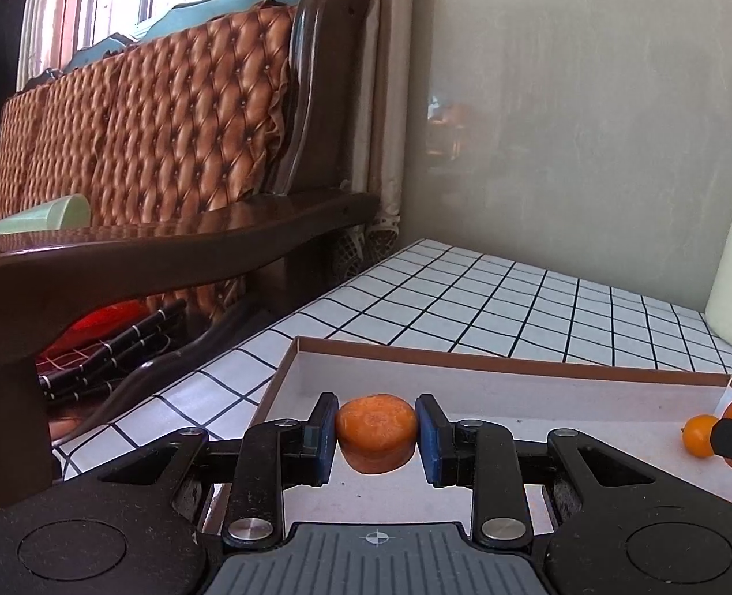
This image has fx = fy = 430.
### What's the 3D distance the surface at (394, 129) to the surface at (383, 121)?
0.021 metres.

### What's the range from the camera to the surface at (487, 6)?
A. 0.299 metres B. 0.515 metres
B

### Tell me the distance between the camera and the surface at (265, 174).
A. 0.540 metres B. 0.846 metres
A

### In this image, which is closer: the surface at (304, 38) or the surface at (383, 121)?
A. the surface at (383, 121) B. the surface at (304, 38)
B

